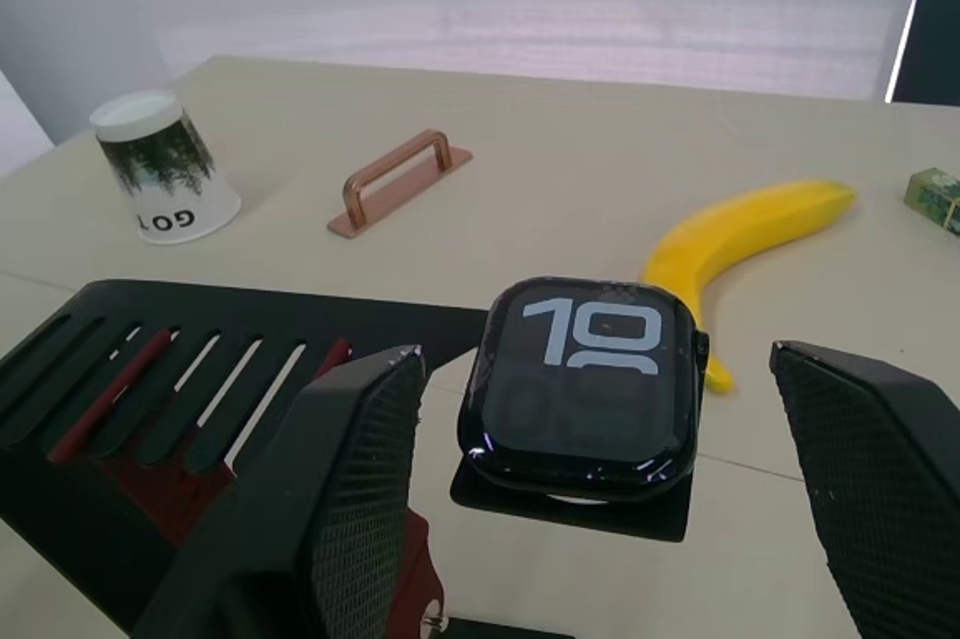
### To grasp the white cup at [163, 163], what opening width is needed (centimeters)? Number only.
6.4

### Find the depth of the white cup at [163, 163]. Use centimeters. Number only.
45.5

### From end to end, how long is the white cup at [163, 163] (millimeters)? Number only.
112

